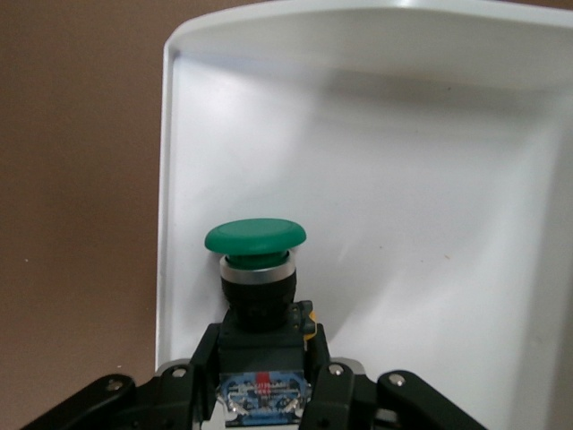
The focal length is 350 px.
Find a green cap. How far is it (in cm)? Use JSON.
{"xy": [257, 242], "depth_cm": 12.7}
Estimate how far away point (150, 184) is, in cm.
22.6
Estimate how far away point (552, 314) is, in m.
0.180
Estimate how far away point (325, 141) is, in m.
0.156
